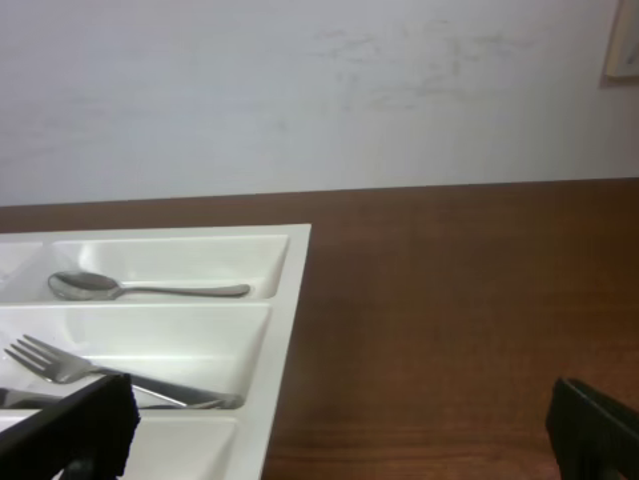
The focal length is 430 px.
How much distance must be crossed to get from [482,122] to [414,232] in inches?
7.44

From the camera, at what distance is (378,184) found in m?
0.61

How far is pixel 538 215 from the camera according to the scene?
51.4 centimetres

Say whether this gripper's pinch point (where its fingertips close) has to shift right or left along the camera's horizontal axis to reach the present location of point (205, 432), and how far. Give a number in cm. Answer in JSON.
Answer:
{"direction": "left", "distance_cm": 6.7}

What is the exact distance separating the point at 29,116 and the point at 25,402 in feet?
1.40

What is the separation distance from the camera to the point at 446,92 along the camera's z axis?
0.54 meters

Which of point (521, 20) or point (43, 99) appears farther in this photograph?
point (43, 99)

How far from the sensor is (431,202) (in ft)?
1.86

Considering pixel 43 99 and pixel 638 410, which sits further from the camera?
pixel 43 99

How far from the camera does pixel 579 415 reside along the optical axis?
80mm

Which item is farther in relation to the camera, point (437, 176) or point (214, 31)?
point (437, 176)

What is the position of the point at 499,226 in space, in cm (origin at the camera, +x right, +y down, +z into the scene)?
(21.2, -1.6, 49.7)

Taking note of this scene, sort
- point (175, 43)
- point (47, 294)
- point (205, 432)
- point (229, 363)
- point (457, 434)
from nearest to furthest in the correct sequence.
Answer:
point (205, 432), point (457, 434), point (229, 363), point (47, 294), point (175, 43)

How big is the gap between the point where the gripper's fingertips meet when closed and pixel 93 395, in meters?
0.05

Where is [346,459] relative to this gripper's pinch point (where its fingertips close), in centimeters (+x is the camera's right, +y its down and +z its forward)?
(1.3, 9.9, 16.7)

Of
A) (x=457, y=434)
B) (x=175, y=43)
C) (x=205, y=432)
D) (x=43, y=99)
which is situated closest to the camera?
(x=205, y=432)

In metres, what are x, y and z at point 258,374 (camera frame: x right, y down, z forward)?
(-0.037, 0.082, 0.266)

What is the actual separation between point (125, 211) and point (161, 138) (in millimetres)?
112

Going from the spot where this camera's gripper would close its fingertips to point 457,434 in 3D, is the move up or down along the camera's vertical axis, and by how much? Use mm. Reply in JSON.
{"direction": "down", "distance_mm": 88}

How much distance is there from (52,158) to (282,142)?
0.32 m

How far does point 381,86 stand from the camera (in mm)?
543

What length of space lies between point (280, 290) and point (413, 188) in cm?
33.5

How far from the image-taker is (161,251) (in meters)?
0.43

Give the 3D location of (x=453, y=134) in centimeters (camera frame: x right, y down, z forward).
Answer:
(17.9, -14.1, 56.8)

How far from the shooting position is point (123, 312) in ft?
1.11

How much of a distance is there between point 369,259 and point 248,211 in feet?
0.66

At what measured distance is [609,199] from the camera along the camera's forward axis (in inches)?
21.27
